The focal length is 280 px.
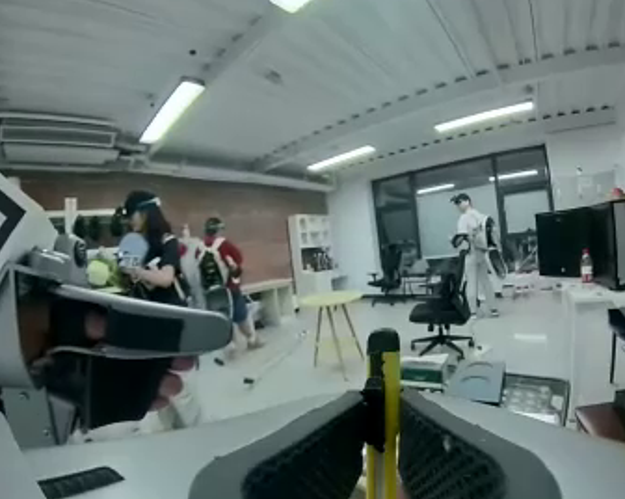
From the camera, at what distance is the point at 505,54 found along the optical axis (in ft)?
6.603

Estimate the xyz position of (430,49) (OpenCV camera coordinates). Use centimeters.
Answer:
(101.2, -190.2, 213.9)

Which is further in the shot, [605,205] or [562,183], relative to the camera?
[562,183]

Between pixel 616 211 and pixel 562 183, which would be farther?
pixel 562 183

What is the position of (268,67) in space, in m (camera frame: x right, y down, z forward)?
(-0.475, -1.705, 2.447)

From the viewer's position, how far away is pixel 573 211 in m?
1.245

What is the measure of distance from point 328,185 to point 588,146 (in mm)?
4669

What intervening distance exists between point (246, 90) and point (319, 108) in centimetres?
94.8

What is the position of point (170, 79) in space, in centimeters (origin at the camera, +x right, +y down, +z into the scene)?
(-139.0, -156.2, 237.2)

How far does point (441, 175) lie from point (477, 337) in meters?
3.288

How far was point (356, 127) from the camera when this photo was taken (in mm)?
3543

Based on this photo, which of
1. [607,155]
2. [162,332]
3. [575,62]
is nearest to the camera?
[162,332]

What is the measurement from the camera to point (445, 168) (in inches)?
184.05

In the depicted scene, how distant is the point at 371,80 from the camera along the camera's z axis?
107.49 inches

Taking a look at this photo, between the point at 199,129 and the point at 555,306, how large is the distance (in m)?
5.210

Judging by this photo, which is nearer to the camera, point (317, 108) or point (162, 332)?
point (162, 332)

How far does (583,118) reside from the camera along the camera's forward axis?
2.824 m

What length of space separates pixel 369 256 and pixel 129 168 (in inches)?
163.48

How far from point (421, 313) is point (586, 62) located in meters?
3.041

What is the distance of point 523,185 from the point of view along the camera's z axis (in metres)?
3.801

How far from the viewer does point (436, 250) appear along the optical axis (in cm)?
486.8

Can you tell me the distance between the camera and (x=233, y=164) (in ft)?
15.671

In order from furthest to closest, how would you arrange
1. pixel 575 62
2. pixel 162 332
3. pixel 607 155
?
1. pixel 607 155
2. pixel 575 62
3. pixel 162 332
